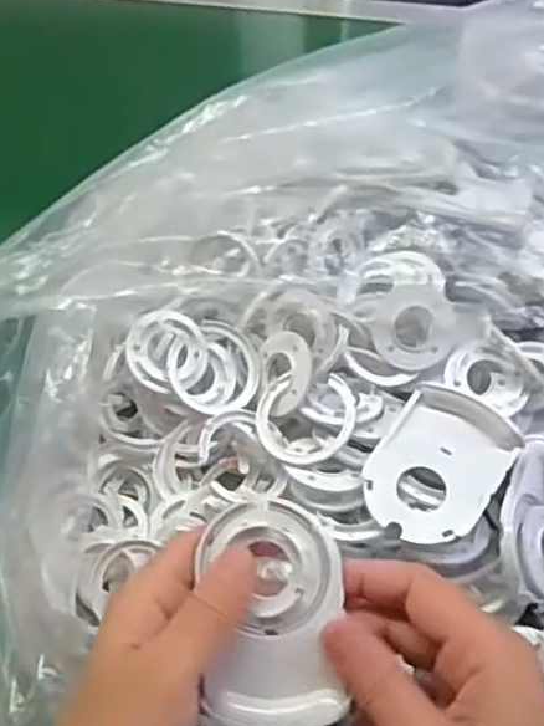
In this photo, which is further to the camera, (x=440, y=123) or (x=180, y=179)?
(x=440, y=123)

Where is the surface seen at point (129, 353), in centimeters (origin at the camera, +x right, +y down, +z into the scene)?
(-7.4, -0.5, 42.2)

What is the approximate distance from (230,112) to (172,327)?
134 millimetres

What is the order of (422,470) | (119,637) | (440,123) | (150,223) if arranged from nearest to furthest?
(119,637) < (422,470) < (150,223) < (440,123)

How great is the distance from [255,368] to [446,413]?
103mm

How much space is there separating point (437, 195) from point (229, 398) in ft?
0.573

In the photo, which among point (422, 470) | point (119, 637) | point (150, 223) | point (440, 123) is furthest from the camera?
point (440, 123)

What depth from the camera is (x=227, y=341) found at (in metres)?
0.452

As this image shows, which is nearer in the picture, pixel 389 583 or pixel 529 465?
pixel 389 583

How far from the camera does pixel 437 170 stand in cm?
49.8

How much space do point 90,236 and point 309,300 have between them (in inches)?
5.02

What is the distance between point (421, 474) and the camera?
400mm

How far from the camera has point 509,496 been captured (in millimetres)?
400

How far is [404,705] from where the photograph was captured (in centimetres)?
27.2

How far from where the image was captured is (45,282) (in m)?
0.416

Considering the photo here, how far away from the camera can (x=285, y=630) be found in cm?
30.6

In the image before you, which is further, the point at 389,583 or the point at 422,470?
the point at 422,470

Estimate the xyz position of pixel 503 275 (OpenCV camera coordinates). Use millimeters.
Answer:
(130, -49, 473)

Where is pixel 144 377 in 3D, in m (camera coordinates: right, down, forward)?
(-0.066, 0.008, 0.422)

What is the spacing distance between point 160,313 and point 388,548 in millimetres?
168

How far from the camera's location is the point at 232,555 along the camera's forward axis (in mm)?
306

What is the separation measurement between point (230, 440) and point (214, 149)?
0.553ft

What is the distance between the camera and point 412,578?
11.63 inches
